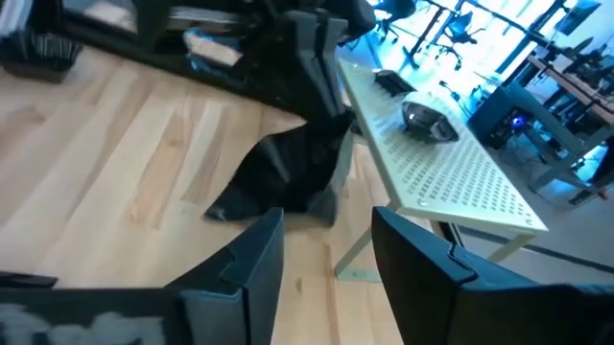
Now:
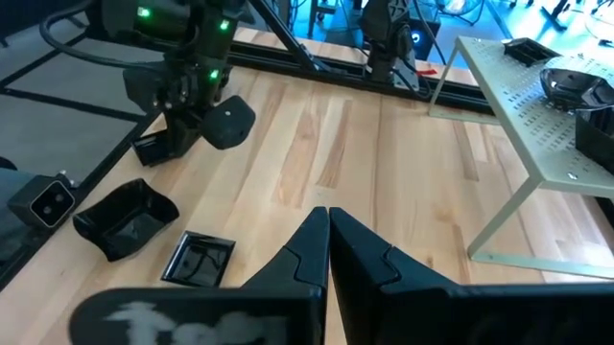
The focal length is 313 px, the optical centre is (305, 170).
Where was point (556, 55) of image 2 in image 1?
[413, 89]
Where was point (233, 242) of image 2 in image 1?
[54, 279]
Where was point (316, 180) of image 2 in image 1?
[181, 195]
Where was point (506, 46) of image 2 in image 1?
[376, 75]
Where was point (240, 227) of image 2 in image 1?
[72, 253]
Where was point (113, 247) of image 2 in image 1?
out of view
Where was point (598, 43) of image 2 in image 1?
[438, 83]
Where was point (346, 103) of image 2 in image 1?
[225, 110]
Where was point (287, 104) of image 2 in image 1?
[154, 103]
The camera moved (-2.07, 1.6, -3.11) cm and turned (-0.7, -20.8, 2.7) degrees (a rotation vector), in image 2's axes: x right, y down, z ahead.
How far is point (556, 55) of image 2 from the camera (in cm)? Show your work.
In image 1: (413, 89)
Lens distortion: small
Corrected for the turn = (413, 89) rotated by (0.7, 20.8, -2.7) degrees = (561, 57)
Shift in x = 561 - 556 = 5 px, too small to triangulate
Depth ≈ 46.0 cm
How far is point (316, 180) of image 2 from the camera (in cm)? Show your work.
In image 1: (181, 195)
Lens distortion: small
Corrected for the turn = (181, 195) rotated by (0.7, 20.8, -2.7) degrees = (302, 192)
Shift in x = 302 - 316 = -14 px
Pixels from centre = 302 - 305 = -3 px
Depth = (focal length · move right - pixels from centre · move ahead) / shift = (313 · (-2.07) - (-3) · (-3.11)) / (-14) = (-647.91 - 9.33) / (-14) = -657.24 / (-14) = 46.9 cm
